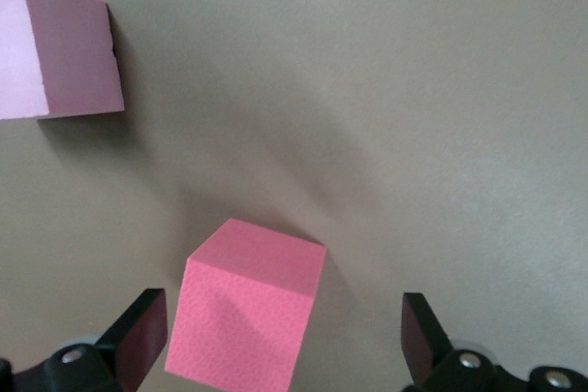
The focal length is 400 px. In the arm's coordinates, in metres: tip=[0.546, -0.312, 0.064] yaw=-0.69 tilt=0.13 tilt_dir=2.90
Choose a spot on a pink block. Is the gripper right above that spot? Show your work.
Pink block: at (250, 280)
Where the gripper would land: (289, 300)
Error right in the picture ≈ -0.017 m
Error up in the picture ≈ 0.009 m
Picture right, in the arm's axes = (cos(yaw), sin(yaw)) = (cos(-0.69), sin(-0.69)) = (0.771, -0.637)
Picture up, in the arm's axes = (-sin(yaw), cos(yaw)) = (0.637, 0.771)
Move = error right × picture right + error up × picture up = -0.017 × (0.771, -0.637) + 0.009 × (0.637, 0.771) = (-0.007, 0.018) m
Goal = tip + move = (0.546, -0.312) + (-0.007, 0.018) = (0.539, -0.294) m
Length of the move = √((-0.007)² + 0.018²) = 0.019 m
Lined up (within 0.02 m)? 0.019 < 0.02, so yes
